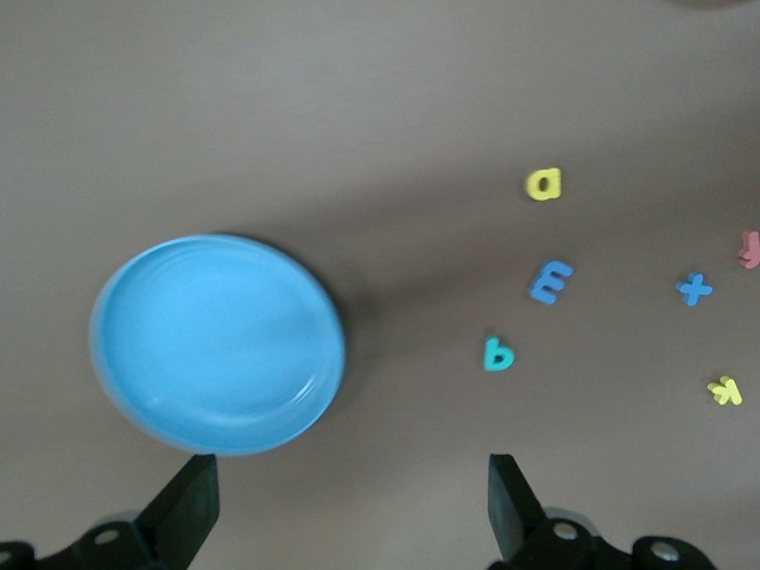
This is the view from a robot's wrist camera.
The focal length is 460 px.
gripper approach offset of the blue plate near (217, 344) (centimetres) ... 22.7
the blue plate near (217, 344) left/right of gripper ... left
